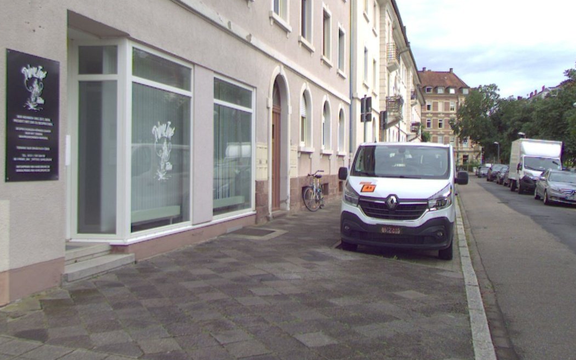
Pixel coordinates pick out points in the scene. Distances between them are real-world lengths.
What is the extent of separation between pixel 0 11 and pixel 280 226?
7.50 m

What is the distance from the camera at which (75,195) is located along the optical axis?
8.11m

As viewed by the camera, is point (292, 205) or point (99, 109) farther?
point (292, 205)

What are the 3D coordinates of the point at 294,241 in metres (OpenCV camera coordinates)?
(0.10, 1.04, 9.63)

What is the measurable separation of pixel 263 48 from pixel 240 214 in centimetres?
372

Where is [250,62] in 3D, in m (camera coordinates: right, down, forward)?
(-0.82, -2.40, 11.43)

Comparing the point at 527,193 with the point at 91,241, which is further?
the point at 527,193

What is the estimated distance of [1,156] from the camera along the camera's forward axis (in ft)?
16.6

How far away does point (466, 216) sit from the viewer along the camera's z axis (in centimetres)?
1692

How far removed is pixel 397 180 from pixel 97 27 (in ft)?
17.0

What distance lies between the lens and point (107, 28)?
6.86m

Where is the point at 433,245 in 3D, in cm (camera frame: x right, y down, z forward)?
(222, 96, 852)

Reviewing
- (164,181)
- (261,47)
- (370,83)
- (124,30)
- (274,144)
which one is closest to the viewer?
(124,30)

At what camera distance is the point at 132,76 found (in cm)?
726

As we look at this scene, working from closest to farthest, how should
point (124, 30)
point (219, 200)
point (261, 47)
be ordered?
1. point (124, 30)
2. point (219, 200)
3. point (261, 47)

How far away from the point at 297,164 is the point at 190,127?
6582mm

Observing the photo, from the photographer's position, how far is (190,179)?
9045 millimetres

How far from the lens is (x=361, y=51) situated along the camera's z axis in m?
24.3

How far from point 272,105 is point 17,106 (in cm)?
866

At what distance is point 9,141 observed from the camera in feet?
16.8

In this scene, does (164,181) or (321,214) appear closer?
(164,181)

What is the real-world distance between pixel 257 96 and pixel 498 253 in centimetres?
573

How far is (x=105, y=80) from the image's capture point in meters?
7.43
